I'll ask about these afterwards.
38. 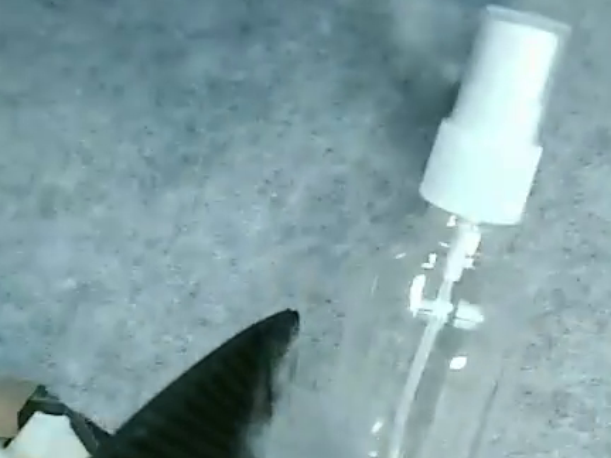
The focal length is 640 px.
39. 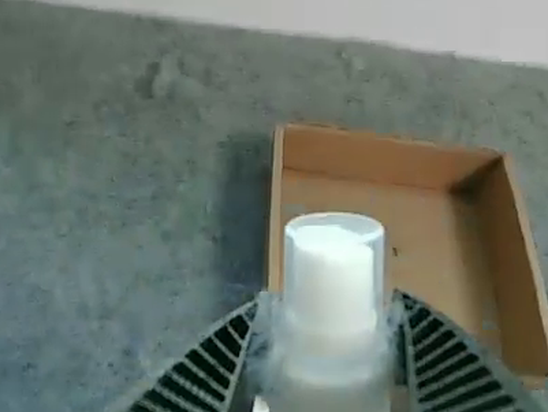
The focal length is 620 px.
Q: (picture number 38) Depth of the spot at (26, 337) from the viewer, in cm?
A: 18.5
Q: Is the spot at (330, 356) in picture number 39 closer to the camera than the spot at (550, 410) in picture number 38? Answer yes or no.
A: yes
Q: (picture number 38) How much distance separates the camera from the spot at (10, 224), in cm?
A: 17.1
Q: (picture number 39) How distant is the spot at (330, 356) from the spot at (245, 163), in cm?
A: 30.5
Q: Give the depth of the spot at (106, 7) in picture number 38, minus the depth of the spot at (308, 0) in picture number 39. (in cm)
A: -32.3
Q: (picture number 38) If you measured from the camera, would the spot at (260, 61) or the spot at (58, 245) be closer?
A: spot at (260, 61)
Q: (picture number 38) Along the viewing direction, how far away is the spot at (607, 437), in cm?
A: 18.1
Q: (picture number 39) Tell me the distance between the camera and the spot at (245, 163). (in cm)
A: 41.3
